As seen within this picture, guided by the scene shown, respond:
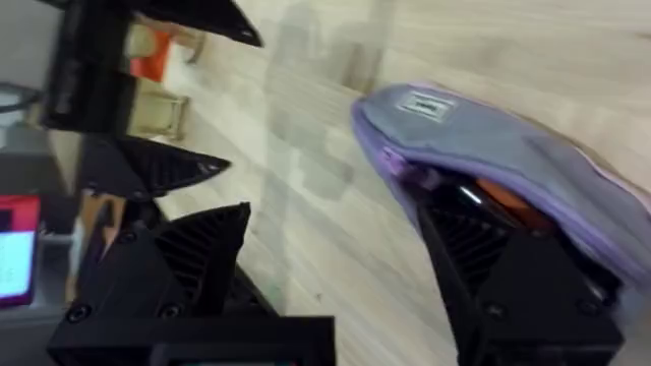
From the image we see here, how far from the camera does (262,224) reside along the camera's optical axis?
0.50m

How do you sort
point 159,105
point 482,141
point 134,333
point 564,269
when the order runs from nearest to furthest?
1. point 134,333
2. point 564,269
3. point 482,141
4. point 159,105

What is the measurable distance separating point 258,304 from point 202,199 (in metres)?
0.23

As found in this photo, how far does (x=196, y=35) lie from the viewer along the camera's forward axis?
674mm

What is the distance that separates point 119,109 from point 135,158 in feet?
0.17

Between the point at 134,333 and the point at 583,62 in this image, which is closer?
the point at 134,333

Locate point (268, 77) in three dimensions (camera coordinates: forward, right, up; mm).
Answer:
(513, -86, 138)

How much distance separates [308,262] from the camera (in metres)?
0.43

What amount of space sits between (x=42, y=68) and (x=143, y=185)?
99 millimetres

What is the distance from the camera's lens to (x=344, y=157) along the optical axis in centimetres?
39.8

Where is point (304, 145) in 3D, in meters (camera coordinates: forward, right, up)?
(0.447, -0.031, 0.038)

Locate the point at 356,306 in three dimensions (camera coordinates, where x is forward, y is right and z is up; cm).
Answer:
(37.6, 2.7, -13.1)

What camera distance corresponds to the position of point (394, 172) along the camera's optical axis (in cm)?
22.8

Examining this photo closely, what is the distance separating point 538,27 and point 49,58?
0.34 m

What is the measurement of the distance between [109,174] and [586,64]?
1.110ft

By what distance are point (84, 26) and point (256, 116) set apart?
0.28 meters

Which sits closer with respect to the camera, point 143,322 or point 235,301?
point 143,322

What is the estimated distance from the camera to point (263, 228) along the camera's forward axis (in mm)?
500

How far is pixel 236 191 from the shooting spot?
55.6 cm

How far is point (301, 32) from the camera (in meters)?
0.47

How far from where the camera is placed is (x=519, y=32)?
275 millimetres

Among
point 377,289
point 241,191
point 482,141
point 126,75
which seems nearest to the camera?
point 482,141

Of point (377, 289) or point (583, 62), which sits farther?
point (377, 289)
